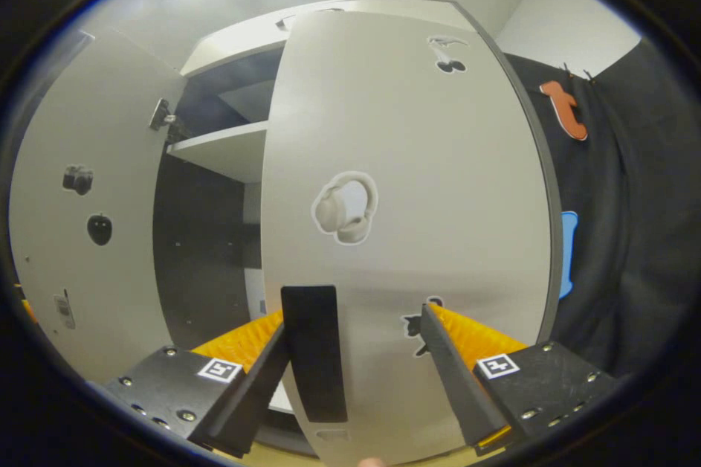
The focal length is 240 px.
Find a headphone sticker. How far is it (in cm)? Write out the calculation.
Position in the image: (338, 224)
Endpoints: (316, 198), (373, 214)
Apparent size = sqrt((373 - 316)^2 + (214 - 198)^2) = 59 px
Physical size ≈ 4.6 cm
Distance = focal length * physical size / apparent size = 240 * 4.6 / 59 = 18.7 cm
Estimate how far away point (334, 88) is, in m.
0.195
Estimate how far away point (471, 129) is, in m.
0.189
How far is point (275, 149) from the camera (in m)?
0.187
